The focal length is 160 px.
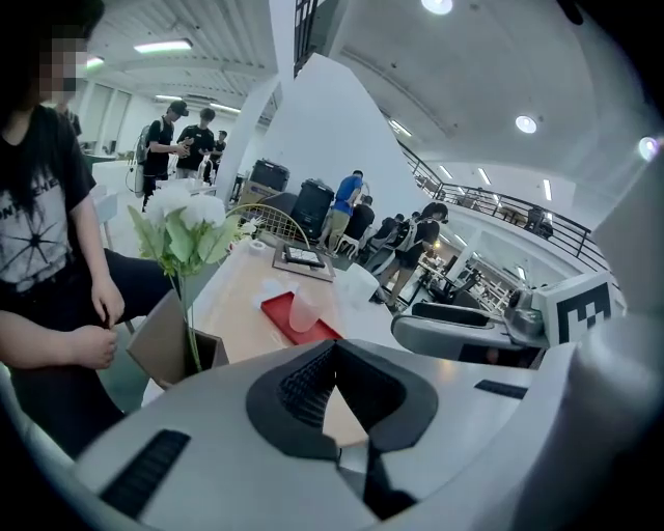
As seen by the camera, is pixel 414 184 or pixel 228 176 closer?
pixel 228 176

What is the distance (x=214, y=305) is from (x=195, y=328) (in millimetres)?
70

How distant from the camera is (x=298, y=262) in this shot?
21.87 inches

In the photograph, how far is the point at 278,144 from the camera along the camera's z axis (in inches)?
89.92

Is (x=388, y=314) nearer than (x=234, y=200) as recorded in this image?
Yes

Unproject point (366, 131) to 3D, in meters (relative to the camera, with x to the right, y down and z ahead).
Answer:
(0.672, -2.643, 2.516)

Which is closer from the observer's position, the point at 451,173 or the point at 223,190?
the point at 223,190

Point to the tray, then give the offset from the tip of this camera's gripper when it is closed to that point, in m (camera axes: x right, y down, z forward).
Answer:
(277,309), offset (-0.145, 0.060, 0.258)

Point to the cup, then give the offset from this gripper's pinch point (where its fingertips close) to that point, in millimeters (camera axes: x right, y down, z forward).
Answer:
[303, 309], offset (-69, 41, 204)

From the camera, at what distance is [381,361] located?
73 mm

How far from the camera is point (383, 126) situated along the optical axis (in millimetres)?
2533

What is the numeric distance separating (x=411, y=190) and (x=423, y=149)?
1.84 meters

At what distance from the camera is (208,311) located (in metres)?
0.27

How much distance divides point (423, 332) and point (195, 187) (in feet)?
7.07

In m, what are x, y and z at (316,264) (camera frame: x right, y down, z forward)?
(-0.060, 0.003, 0.592)

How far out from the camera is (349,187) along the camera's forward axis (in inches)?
92.93

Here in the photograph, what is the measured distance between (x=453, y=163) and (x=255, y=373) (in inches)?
223.61

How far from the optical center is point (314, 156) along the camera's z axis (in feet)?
8.28

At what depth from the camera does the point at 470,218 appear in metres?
3.57
